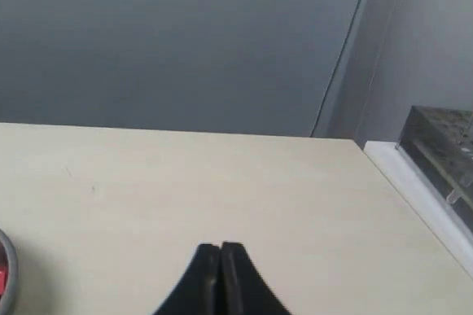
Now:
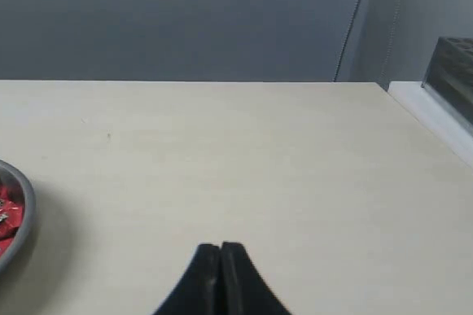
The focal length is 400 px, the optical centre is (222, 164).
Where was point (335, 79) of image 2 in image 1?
[316, 125]
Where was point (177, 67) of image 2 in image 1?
[164, 107]
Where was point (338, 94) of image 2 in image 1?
[317, 151]
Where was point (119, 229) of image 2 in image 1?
[99, 294]
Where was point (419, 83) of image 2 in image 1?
[393, 144]
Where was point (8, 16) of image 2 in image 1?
[0, 51]
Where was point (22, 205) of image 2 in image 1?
[5, 268]
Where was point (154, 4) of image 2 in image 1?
[145, 47]
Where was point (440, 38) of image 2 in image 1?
[413, 107]
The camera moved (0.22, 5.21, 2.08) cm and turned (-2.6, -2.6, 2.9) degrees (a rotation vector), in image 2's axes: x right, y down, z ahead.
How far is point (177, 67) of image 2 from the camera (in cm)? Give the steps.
In image 1: (164, 107)
Lens distortion: small
With the camera's turn undone = (164, 107) rotated by (2.6, 2.6, -2.9) degrees = (179, 91)
Shift in y = 91 - 67 = 24 px
Pixels from centre = 91 - 164 = -73 px
Depth = (focal length · move down - pixels from centre · move ahead) / shift = (400 · 5.21 - (-73) · 2.08) / 24 = (2084 - (-151.84)) / 24 = 2235.84 / 24 = 93.2 cm
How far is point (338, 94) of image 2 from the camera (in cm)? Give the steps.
In image 1: (317, 151)
Lens distortion: small
With the camera's turn undone = (317, 151) rotated by (2.6, 2.6, -2.9) degrees = (335, 127)
Shift in y = 127 - 94 = 33 px
Pixels from centre = 127 - 164 = -37 px
Depth = (focal length · move down - pixels from centre · move ahead) / shift = (400 · 5.21 - (-37) · 2.08) / 33 = (2084 - (-76.96)) / 33 = 2160.96 / 33 = 65.5 cm
